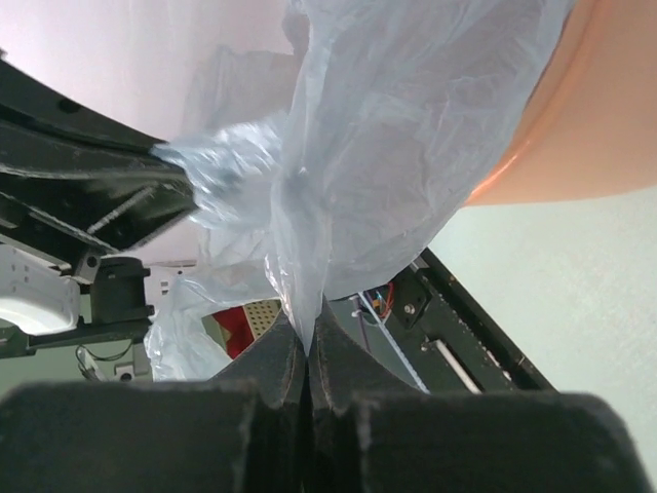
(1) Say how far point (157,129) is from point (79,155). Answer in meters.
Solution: 0.571 meters
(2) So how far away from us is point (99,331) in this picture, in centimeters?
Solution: 50.2 centimeters
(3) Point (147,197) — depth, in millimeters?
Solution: 201 millimeters
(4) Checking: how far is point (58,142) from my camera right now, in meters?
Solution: 0.178 meters
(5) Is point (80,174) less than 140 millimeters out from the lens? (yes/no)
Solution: No
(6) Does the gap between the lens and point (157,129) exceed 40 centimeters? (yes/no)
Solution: Yes
